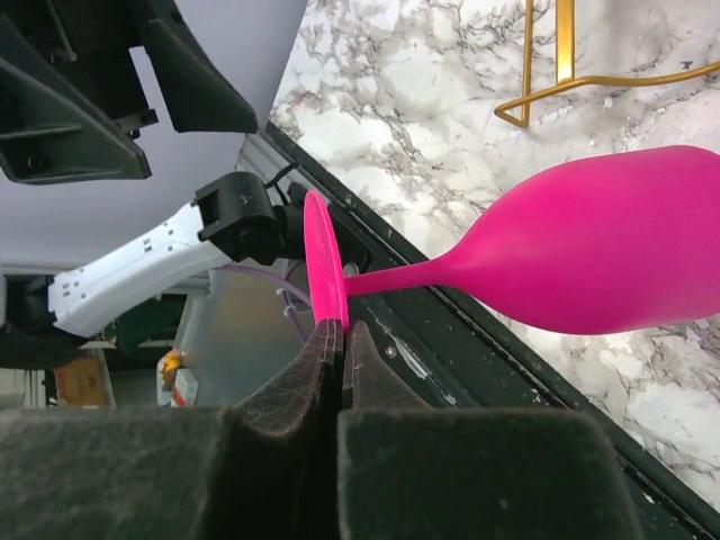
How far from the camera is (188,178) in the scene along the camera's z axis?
0.733 metres

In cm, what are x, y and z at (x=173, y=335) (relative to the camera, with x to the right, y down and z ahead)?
(-118.0, 38.9, 273.1)

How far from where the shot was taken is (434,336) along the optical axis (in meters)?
0.410

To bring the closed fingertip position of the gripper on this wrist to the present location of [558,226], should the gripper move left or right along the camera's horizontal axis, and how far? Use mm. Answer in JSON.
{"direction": "right", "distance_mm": 80}

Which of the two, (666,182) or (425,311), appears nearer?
(666,182)

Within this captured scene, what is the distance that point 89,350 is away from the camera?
2409 millimetres

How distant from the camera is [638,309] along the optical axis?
17.5cm

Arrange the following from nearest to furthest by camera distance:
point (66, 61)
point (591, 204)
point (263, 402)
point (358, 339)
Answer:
point (263, 402) < point (358, 339) < point (591, 204) < point (66, 61)

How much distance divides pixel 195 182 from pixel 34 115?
0.561 meters

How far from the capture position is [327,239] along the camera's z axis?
6.13 inches

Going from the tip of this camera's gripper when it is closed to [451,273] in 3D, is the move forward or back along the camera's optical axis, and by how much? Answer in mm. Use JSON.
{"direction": "forward", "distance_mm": 30}

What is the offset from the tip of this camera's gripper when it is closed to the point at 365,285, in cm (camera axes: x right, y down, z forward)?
(0.6, -1.5, 2.2)

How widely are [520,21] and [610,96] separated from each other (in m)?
0.110

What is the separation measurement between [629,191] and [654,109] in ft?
0.527

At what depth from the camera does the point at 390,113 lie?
1.557 feet

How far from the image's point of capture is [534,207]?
0.565ft

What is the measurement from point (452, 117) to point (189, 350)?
2.300 feet

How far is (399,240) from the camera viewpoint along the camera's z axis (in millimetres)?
455

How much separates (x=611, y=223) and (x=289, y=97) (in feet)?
1.871

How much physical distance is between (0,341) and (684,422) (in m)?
0.583

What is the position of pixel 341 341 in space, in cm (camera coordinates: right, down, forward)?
(-0.6, 1.9, 12.1)

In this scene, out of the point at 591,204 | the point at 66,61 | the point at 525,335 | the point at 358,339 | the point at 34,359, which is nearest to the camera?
the point at 358,339

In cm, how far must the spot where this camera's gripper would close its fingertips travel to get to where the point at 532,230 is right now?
8.2

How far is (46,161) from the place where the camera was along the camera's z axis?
218 millimetres

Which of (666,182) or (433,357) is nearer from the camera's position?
(666,182)

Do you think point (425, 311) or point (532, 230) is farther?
point (425, 311)

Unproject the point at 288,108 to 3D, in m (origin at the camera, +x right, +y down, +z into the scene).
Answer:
(-0.110, -0.241, 0.644)
